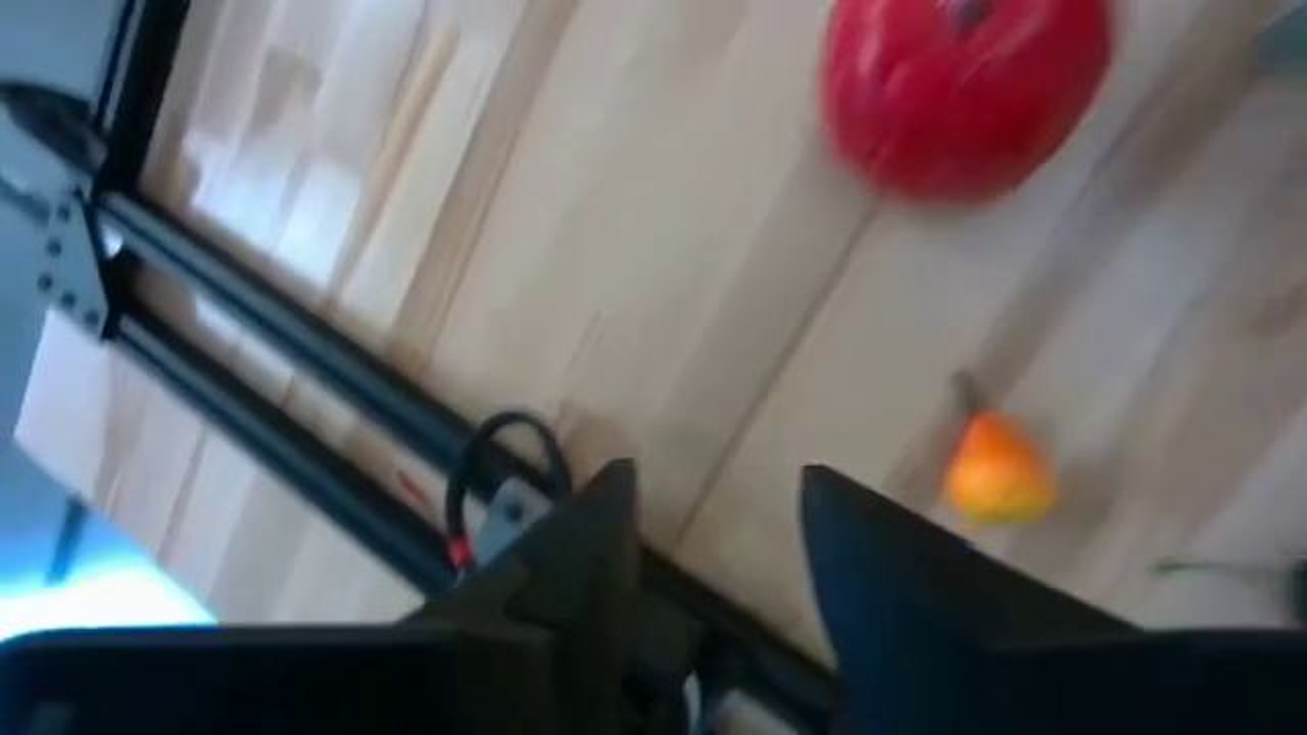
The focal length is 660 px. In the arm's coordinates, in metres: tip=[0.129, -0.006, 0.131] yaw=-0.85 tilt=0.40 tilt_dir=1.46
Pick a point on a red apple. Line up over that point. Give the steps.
Red apple: at (958, 80)
Where the gripper would land: (794, 402)
Error right in the image ~ 0.047 m
Error up in the image ~ 0.089 m
Image right, in the arm's axes = (cos(yaw), sin(yaw)) = (cos(-0.85), sin(-0.85)) = (0.660, -0.751)
Image up, in the arm's axes = (-sin(yaw), cos(yaw)) = (0.751, 0.660)
Move = error right * image right + error up * image up = 0.047 * (0.660, -0.751) + 0.089 * (0.751, 0.660) = (0.098, 0.023) m
Goal = tip + move = (0.129, -0.006) + (0.098, 0.023) = (0.227, 0.017) m
Distance to move = sqrt(0.098**2 + 0.023**2) = 0.101 m
Already lined up (within 0.02 m)? 0.101 >= 0.02, so no
